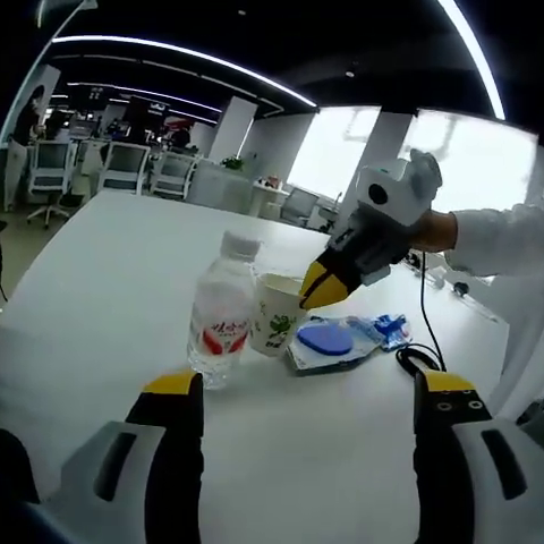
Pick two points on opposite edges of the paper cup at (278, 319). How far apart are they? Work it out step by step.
Actual size: about 9.7 cm
Endpoints: (273, 356), (284, 276)
Size in pixels = sqrt((284 - 273)^2 + (356 - 276)^2) = 81 px
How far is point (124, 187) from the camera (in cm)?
174.9
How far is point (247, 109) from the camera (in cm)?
492.3
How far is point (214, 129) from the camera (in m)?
5.073
